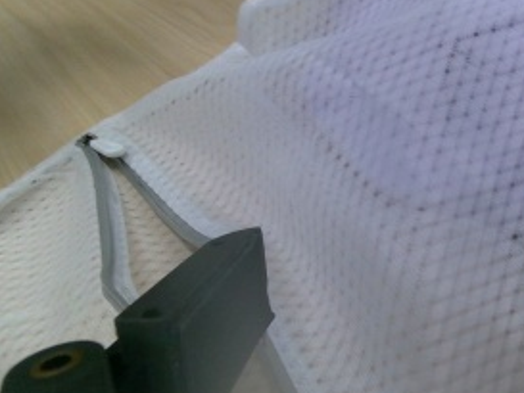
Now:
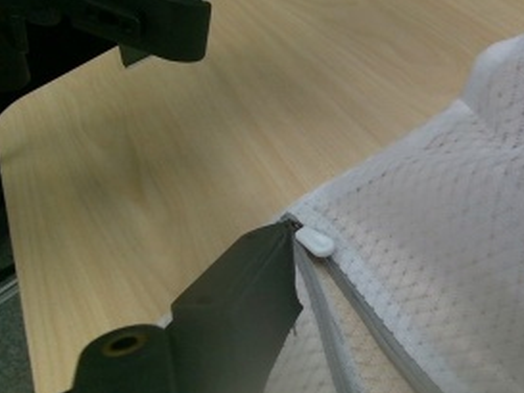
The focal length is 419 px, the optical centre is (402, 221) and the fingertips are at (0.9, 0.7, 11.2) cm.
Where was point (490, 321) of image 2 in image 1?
[247, 191]
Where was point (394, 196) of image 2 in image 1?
[181, 116]
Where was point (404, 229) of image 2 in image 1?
[189, 137]
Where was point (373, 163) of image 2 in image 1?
[165, 94]
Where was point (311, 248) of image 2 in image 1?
[102, 150]
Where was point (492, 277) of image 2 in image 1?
[252, 162]
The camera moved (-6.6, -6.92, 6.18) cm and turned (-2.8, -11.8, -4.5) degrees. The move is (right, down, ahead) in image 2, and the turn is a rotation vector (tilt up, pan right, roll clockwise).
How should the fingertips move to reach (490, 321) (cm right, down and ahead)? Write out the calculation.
In image 1: (247, 191)
Lens distortion: small
Without the rotation = (247, 191) rotated by (2.8, 11.8, 4.5) degrees = (342, 164)
Parallax in y = 164 - 321 = -157 px
Pixels from centre = 164 - 221 = -57 px
Depth = (focal length * move down - pixels from centre * move ahead) / parallax = (419 * (-6.92) - (-57) * 6.18) / (-157) = (-2899.48 - (-352.26)) / (-157) = -2547.22 / (-157) = 16.2 cm
Right of the camera = (x - centre x) * depth / focal length = (490 - 402) * 16.2 / 419 = 3.4 cm
Down from the camera = (y - centre y) * depth / focal length = (321 - 221) * 16.2 / 419 = 3.9 cm
From the fingertips = (right, down, depth) - fingertips = (3.4, 3.9, 16.2) - (0.9, 0.7, 11.2) = (2.5, 3.2, 5.0) cm
Is that point where the fingertips would close? no
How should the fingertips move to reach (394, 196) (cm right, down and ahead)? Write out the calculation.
In image 1: (181, 116)
Lens distortion: small
Without the rotation = (181, 116) rotated by (2.8, 11.8, 4.5) degrees = (288, 90)
Parallax in x = 288 - 394 = -106 px
Pixels from centre = 288 - 402 = -114 px
Depth = (focal length * move right - pixels from centre * move ahead) / parallax = (419 * (-6.6) - (-114) * 6.18) / (-106) = (-2765.4 - (-704.52)) / (-106) = -2060.88 / (-106) = 19.4 cm
Right of the camera = (x - centre x) * depth / focal length = (394 - 402) * 19.4 / 419 = -0.4 cm
Down from the camera = (y - centre y) * depth / focal length = (196 - 221) * 19.4 / 419 = -1.2 cm
From the fingertips = (right, down, depth) - fingertips = (-0.4, -1.2, 19.4) - (0.9, 0.7, 11.2) = (-1.3, -1.9, 8.2) cm
Is that point where the fingertips would close? no
